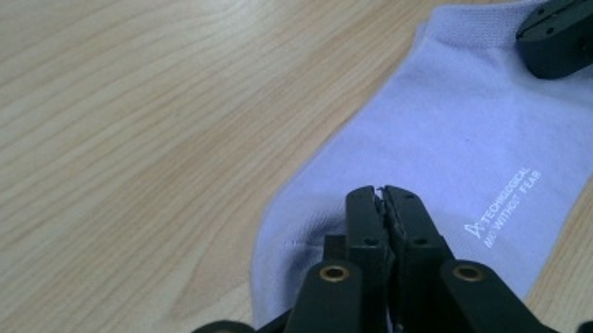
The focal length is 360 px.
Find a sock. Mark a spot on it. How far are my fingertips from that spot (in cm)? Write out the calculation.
Where the fingertips would meet: pixel (374, 217), depth ~ 11.2 cm
Sock: pixel (480, 135), depth ~ 12.5 cm
Forward = object depth - fingertip depth = 12.5 - 11.2 = 1.3 cm
Right of the fingertips ~ 3.9 cm
Down from the fingertips ~ -2.8 cm
Straight-line distance = sqrt(forward**2 + right**2 + down**2) = sqrt(1.3**2 + 3.9**2 + (-2.8)**2) = 5.0 cm
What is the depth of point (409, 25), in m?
0.166
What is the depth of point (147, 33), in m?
0.153
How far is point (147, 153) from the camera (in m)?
0.128
